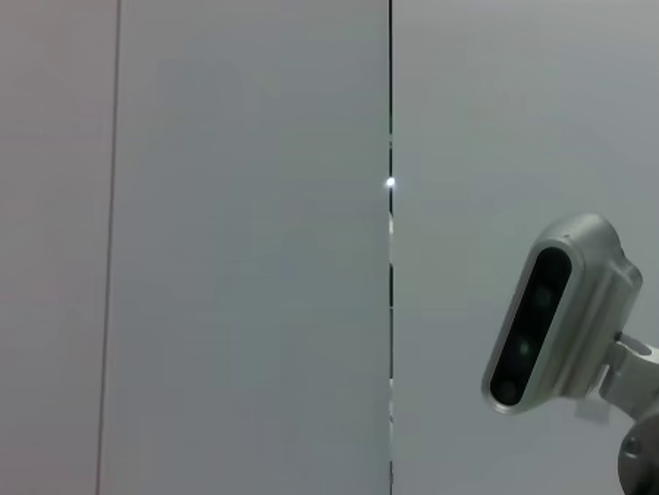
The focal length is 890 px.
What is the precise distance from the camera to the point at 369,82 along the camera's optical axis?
90.4cm

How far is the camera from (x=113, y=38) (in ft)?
1.933

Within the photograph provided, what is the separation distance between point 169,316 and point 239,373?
0.091 m

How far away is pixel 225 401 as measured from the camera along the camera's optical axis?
659 millimetres

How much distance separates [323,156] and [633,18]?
0.330 m

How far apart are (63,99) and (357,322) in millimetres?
386

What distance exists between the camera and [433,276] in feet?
2.939

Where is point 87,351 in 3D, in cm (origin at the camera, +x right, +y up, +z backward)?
(-14.6, -6.3, -54.5)

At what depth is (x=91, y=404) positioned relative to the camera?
0.546 meters

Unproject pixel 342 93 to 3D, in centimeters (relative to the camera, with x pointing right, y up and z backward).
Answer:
(1.3, 14.7, -85.6)

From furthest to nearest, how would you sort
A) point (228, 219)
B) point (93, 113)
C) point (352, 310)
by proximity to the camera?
1. point (352, 310)
2. point (228, 219)
3. point (93, 113)

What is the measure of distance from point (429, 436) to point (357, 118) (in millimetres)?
322

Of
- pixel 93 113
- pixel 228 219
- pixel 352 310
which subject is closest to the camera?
pixel 93 113

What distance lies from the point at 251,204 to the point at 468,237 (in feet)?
0.887

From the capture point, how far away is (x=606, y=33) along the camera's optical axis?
86.7 centimetres

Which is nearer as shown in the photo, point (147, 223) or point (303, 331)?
point (147, 223)

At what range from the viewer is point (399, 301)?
2.971 ft

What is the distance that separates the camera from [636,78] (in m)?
0.851

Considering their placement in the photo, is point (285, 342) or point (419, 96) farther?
point (419, 96)

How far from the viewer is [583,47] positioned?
87.3 centimetres

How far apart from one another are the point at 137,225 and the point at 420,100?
1.375 ft

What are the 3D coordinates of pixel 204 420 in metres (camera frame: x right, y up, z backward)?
(-0.089, -0.123, -0.637)

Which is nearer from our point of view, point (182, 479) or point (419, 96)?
point (182, 479)
